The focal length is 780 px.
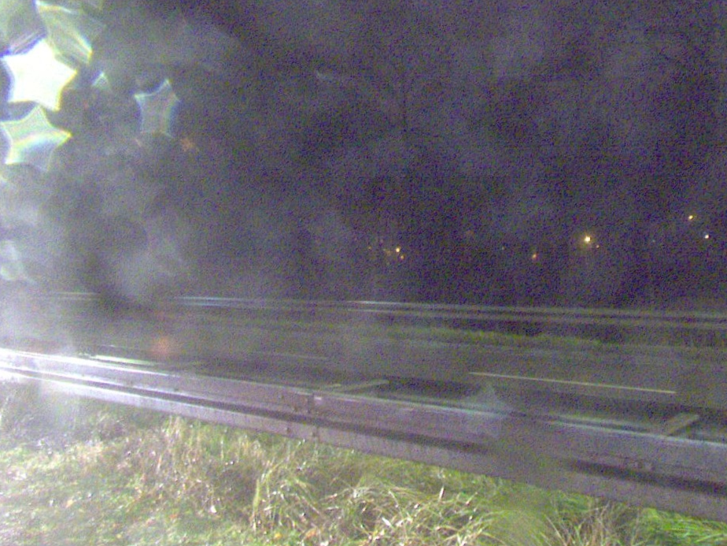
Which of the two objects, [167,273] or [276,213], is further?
[276,213]

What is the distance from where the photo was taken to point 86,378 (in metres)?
6.31

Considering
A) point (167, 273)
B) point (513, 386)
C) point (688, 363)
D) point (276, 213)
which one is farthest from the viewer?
point (276, 213)

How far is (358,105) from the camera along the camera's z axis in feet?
159

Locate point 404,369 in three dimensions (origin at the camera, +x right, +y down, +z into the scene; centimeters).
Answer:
(62, 142, 1191)

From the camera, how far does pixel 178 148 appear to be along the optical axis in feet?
157

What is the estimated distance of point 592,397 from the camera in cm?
880

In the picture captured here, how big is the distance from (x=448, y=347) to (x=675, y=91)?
19.5m

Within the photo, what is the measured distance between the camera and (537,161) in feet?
110

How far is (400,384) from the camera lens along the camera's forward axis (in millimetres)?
10069

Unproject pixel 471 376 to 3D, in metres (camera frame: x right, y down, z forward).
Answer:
(1.53, 1.42, 11.07)

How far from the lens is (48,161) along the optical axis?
7400 cm

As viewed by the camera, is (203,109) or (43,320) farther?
(203,109)

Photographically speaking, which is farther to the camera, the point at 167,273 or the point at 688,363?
the point at 167,273

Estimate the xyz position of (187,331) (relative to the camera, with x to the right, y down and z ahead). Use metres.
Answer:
(-4.89, 1.58, 22.11)

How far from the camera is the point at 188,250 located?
3391cm

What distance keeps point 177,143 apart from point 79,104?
30.6m

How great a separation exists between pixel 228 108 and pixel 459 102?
2321 centimetres

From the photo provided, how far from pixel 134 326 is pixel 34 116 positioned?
54.7 meters

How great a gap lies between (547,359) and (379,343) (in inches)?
167

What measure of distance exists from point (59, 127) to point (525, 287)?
5334 centimetres

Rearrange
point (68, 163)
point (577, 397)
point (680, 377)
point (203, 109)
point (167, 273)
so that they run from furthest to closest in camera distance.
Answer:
1. point (68, 163)
2. point (203, 109)
3. point (167, 273)
4. point (680, 377)
5. point (577, 397)

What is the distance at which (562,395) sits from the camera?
29.0 feet
